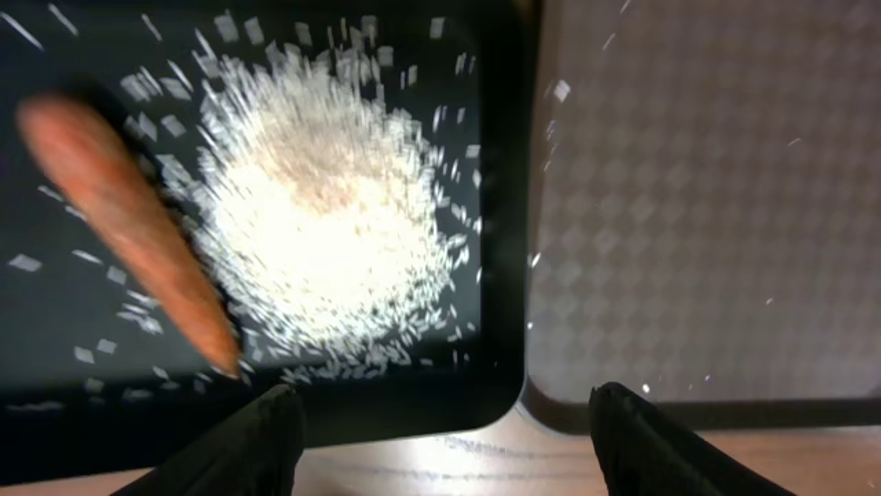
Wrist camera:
Tell me the up/down offset of the carrot @ (x=77, y=149) relative to the end effector's line of sight in the wrist image. Measure in inches.

1.3 inches up

To point the jaws dead-on at the black tray @ (x=97, y=436), how much should they move horizontally and vertically in the tool frame, in inches?

6.1 inches left, 3.5 inches down

Estimate the camera's range to the carrot @ (x=77, y=149). Measure in inches.

6.3 inches

The gripper must shift which way to line up with the carrot @ (x=77, y=149), left or right?

left

After going 1.7 inches forward, am I still short of the black tray @ (x=97, y=436)? Write 1 for yes and 0 for no.

1

